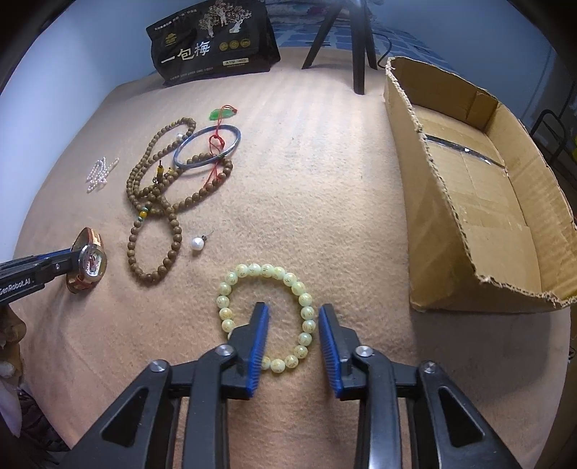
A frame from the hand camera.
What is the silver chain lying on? The table.
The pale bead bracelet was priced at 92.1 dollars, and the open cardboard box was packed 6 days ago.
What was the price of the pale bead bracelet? 92.1 dollars
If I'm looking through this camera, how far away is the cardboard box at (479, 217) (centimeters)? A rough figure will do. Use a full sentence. From the lens, the cardboard box at (479, 217) is about 13 cm away.
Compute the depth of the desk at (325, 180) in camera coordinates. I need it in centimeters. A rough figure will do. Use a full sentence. The scene depth at the desk at (325, 180) is 16 cm.
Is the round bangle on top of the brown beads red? No, the bangle is blue.
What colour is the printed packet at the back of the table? The packet is black.
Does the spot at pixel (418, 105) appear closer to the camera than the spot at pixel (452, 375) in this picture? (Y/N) N
